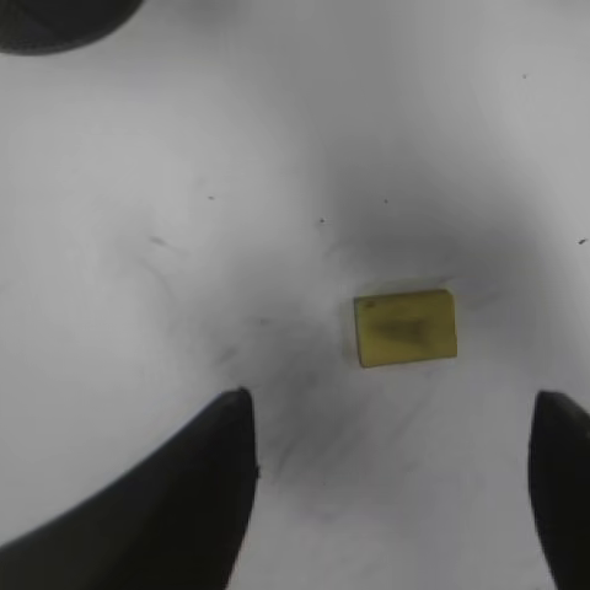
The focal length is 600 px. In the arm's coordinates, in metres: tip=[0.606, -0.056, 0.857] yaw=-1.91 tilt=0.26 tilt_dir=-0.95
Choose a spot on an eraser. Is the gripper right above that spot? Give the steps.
Eraser: pixel (406, 328)
Spot straight below the gripper: (352, 336)
Gap right in the picture ≈ 0.016 m
Gap up in the picture ≈ 0.002 m
Picture right, in the arm's axes = (cos(yaw), sin(yaw)) = (cos(-1.91), sin(-1.91)) = (-0.333, -0.943)
Picture up, in the arm's axes = (-sin(yaw), cos(yaw)) = (0.943, -0.333)
Move = gap right × picture right + gap up × picture up = 0.016 × (-0.333, -0.943) + 0.002 × (0.943, -0.333) = (-0.003, -0.016) m
Goal = tip + move = (0.606, -0.056) + (-0.003, -0.016) = (0.603, -0.072) m
Distance to move = √((-0.003)² + (-0.016)²) = 0.016 m
Lined up (within 0.02 m)? 0.016 < 0.02, so yes
